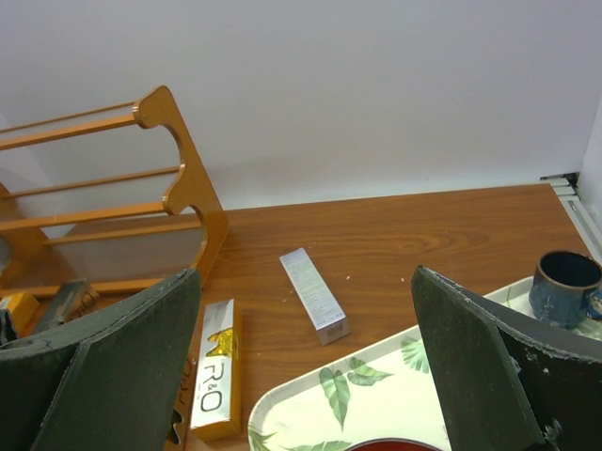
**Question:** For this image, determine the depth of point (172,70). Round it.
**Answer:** 28 inches

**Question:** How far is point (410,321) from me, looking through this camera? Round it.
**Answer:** 20 inches

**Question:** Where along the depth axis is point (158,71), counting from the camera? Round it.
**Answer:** 28 inches

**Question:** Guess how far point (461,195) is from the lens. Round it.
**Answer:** 27 inches

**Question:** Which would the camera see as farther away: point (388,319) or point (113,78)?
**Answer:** Point (113,78)

